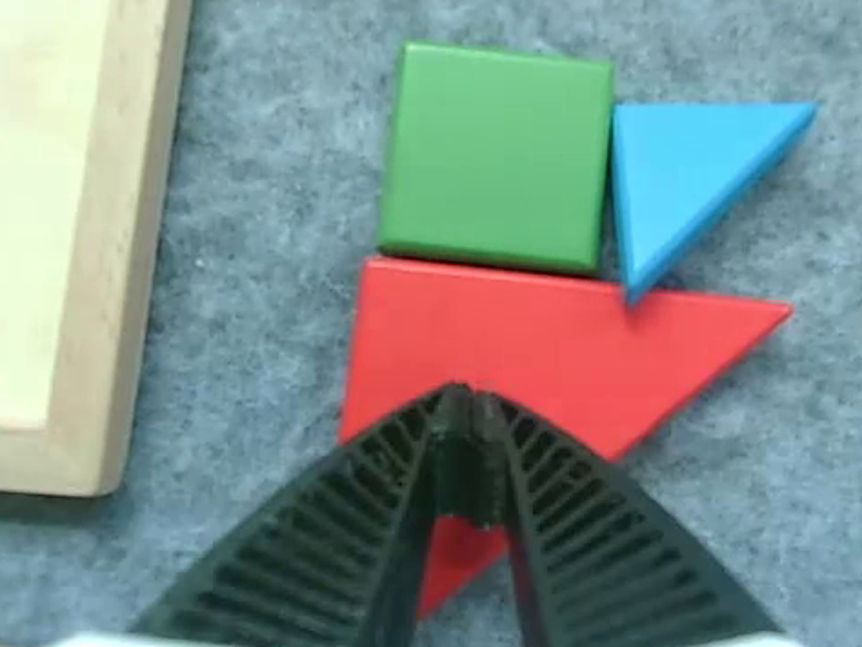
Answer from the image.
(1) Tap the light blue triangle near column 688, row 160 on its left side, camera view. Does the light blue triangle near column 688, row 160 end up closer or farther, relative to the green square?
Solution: Farther
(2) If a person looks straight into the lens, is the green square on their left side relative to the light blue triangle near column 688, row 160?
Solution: No
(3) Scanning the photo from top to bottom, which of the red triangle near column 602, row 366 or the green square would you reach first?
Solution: The green square
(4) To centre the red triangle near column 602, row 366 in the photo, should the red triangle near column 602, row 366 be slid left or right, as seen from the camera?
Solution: Left
